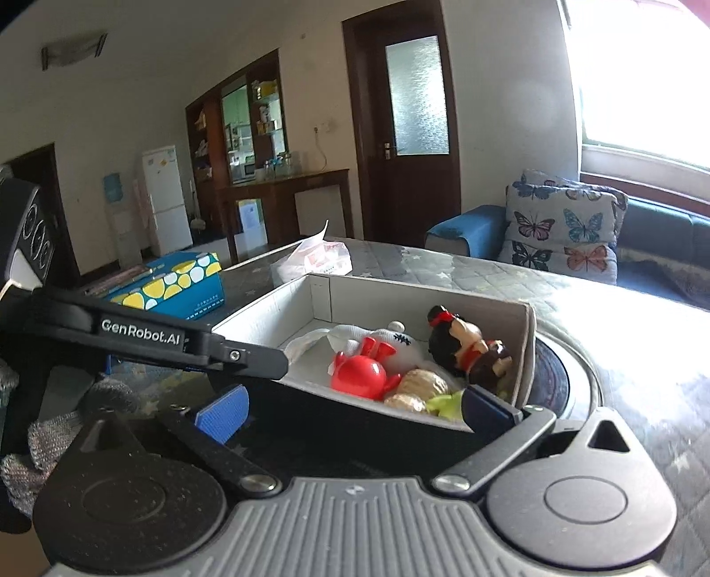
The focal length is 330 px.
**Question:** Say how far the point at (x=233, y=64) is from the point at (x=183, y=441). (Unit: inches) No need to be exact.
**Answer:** 155

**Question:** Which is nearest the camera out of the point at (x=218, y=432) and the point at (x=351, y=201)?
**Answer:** point at (x=218, y=432)

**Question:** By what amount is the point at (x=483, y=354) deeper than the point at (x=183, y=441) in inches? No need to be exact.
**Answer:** 7

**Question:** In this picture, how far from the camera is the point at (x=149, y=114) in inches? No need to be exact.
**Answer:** 126

